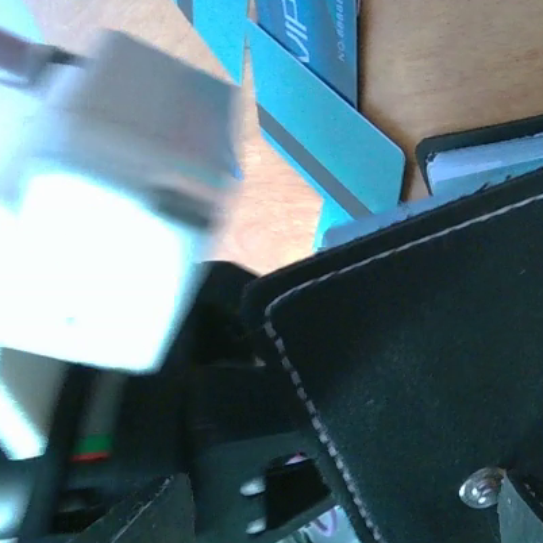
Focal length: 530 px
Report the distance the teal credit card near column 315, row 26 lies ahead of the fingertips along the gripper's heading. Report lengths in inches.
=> 4.2
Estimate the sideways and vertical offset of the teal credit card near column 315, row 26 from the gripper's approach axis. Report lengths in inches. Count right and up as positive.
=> -0.4, 3.2
